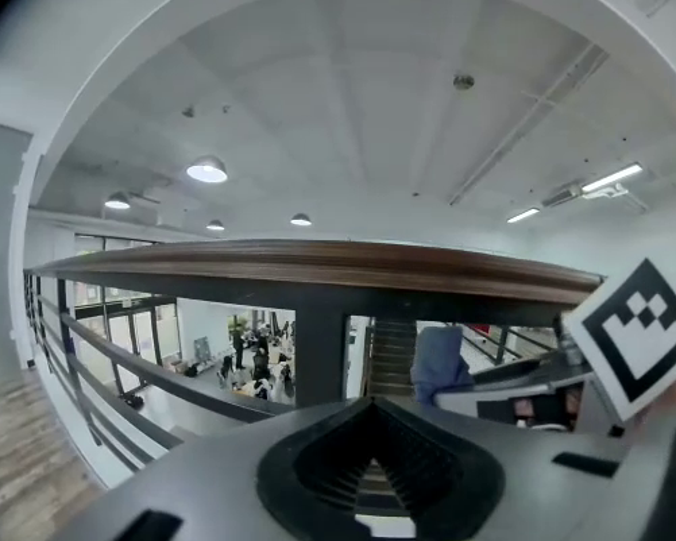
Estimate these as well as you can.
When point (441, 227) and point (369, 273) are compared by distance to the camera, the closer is point (369, 273).
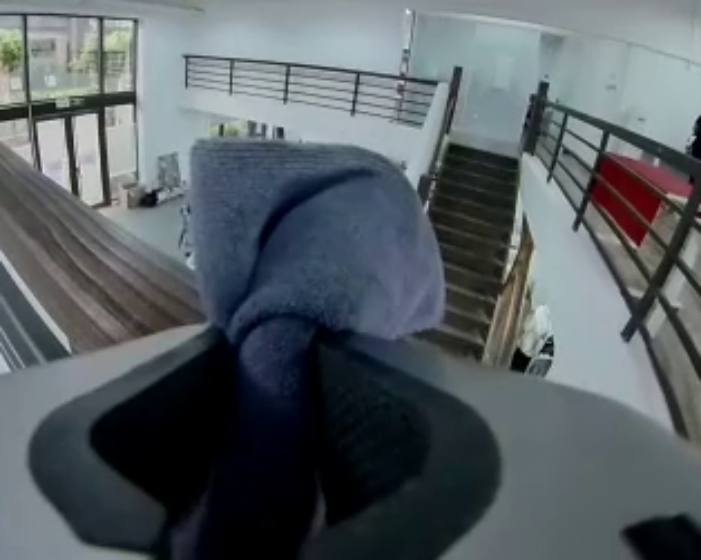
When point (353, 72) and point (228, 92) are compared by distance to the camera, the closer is point (353, 72).
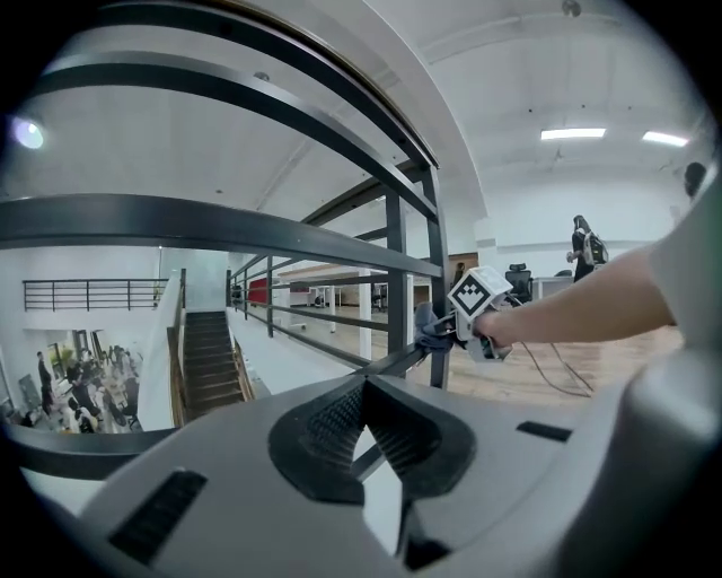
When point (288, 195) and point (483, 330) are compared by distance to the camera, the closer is point (483, 330).
